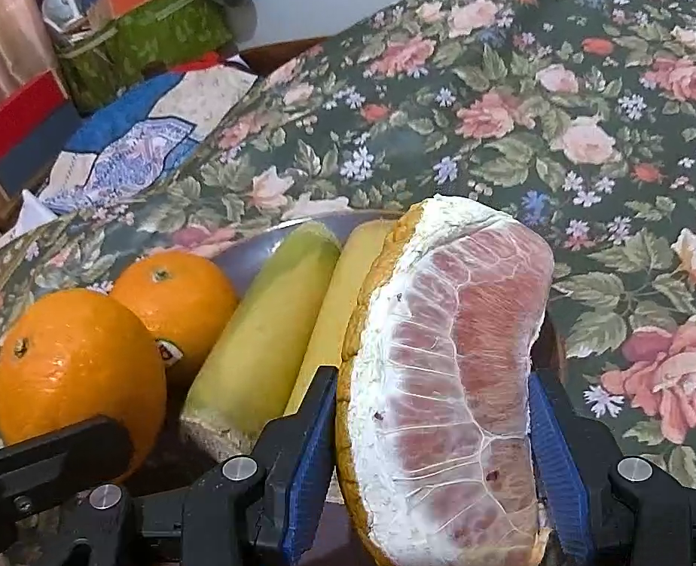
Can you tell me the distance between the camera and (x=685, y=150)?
0.743ft

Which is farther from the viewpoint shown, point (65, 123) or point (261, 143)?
point (65, 123)

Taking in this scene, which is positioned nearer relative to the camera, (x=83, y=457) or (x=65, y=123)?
(x=83, y=457)

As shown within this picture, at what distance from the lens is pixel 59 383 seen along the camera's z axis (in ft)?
0.371

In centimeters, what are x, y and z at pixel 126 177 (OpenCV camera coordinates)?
(-40.3, -18.1, 75.6)

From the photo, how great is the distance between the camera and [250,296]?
18.6cm

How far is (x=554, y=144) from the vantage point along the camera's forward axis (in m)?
0.263

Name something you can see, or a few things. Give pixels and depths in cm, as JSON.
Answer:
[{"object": "orange", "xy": [77, 364], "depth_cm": 11.8}, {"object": "pomelo wedge", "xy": [446, 394], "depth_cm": 10.3}]

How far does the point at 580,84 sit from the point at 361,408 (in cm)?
30.5

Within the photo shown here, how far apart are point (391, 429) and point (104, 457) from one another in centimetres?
8.1

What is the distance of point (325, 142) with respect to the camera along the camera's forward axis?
32.3cm

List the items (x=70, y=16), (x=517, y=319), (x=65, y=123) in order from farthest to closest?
(x=70, y=16) > (x=65, y=123) > (x=517, y=319)

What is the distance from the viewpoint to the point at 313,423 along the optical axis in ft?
0.320

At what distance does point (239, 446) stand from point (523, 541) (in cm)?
8.9

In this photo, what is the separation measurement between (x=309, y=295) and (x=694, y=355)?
157 mm

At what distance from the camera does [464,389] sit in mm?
105

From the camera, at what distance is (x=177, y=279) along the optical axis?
18.3cm

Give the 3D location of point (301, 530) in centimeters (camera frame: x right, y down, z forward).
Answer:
(-1.0, 4.4, 7.5)
